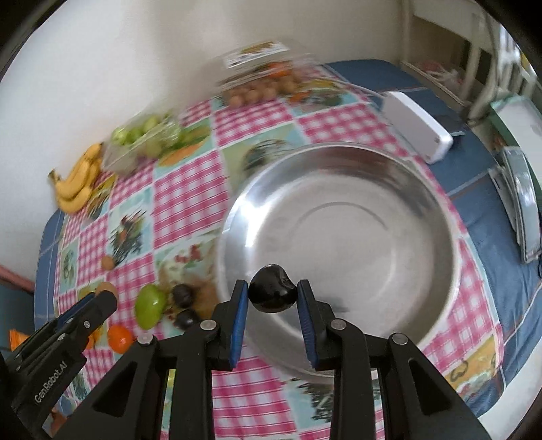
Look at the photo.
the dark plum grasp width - 27 millimetres.
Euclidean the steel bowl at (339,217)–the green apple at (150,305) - 223 millimetres.
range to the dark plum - 111 millimetres.
